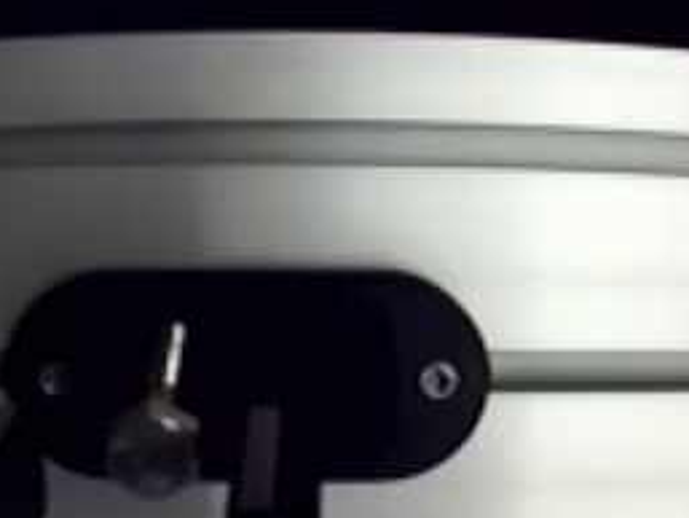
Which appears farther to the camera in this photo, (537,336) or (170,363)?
(537,336)

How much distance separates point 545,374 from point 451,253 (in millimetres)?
38

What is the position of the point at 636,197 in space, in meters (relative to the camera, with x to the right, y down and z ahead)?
(0.065, -0.014, 0.225)

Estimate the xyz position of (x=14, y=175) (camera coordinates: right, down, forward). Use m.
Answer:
(-0.072, -0.019, 0.218)

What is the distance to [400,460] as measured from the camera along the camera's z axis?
0.22 metres

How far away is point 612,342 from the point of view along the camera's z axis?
228 millimetres

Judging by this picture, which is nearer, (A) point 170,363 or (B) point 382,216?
(A) point 170,363

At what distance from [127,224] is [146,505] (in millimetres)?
65

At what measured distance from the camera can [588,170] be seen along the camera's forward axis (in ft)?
0.74

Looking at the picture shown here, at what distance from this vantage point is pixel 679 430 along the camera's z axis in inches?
9.11

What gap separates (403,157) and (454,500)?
79 millimetres

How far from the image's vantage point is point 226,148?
0.739ft

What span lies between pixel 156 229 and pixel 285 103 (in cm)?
3.9

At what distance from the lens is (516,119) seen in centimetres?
22.1

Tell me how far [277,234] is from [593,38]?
0.08 meters

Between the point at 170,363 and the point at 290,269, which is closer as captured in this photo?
the point at 170,363

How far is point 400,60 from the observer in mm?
219

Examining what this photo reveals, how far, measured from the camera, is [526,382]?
234 mm

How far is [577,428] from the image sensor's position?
230mm

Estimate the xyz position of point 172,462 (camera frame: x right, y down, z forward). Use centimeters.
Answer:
(-3.0, 3.5, 17.3)

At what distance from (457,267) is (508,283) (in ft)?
0.04
